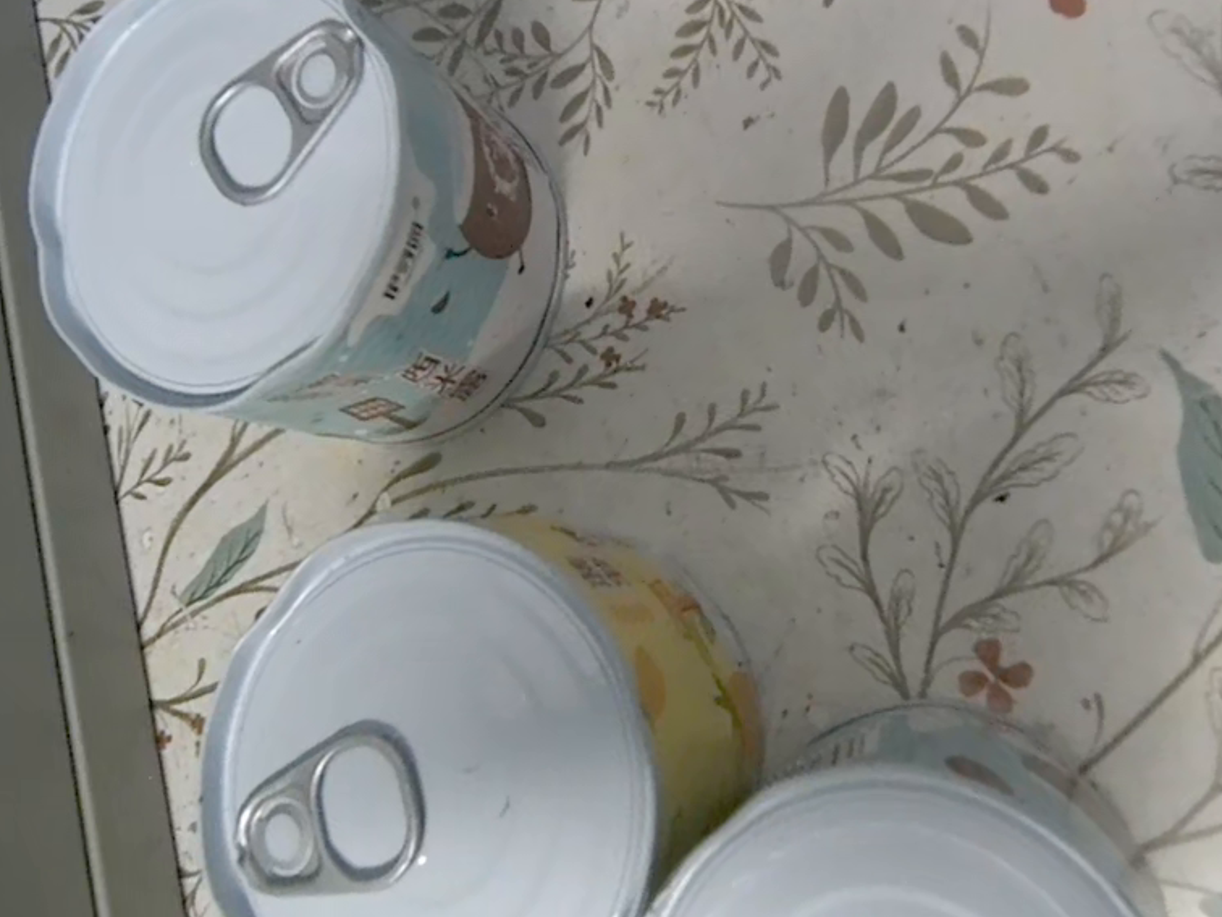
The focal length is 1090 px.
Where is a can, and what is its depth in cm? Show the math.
Position in the image: (296, 228)
Edge pixels: (138, 396), (425, 61)
Apparent size = √((425 − 138)² + (396 − 61)²) = 441 px
Actual size ≈ 7.2 cm
Depth = focal length × actual size / apparent size = 1090 × 7.2 / 441 = 17.8 cm
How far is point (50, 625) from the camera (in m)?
0.236
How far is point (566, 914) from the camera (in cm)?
15.3
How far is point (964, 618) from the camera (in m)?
0.199
